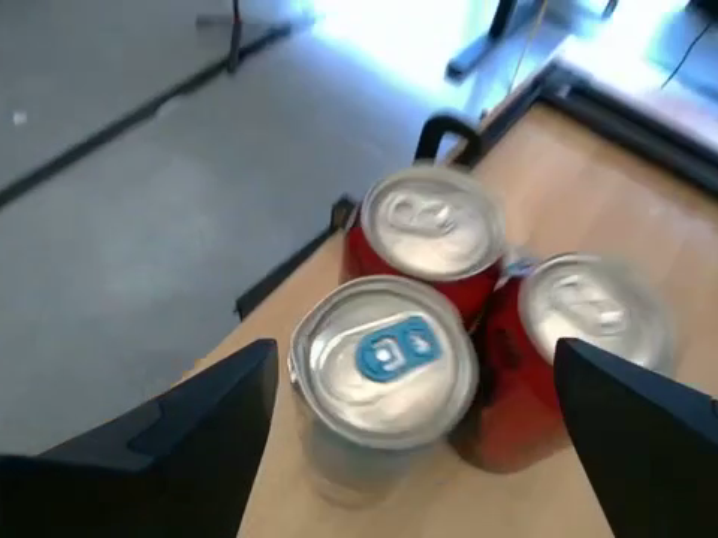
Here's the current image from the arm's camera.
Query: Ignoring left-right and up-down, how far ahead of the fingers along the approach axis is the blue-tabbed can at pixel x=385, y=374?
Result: Approx. 0.021 m.
